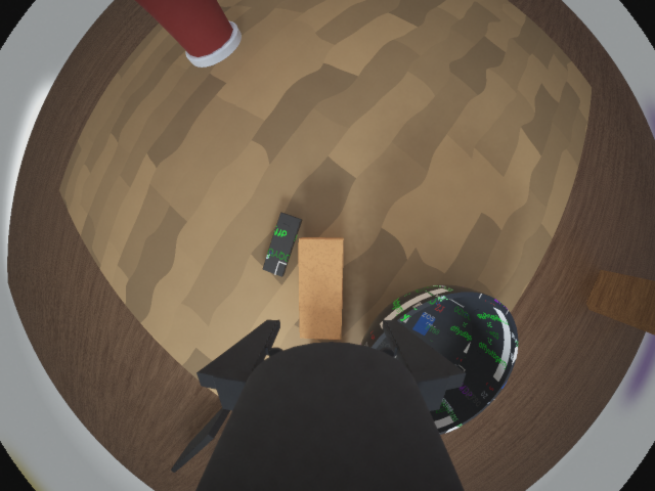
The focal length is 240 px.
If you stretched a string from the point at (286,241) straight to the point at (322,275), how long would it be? 0.06 metres
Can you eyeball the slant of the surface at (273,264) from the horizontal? 0°
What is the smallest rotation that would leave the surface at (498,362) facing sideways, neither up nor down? 4°
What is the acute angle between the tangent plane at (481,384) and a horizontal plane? 84°
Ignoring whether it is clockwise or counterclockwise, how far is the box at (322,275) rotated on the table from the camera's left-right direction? 89°
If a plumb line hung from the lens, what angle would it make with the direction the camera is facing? 5°
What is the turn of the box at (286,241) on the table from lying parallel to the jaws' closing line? 71°
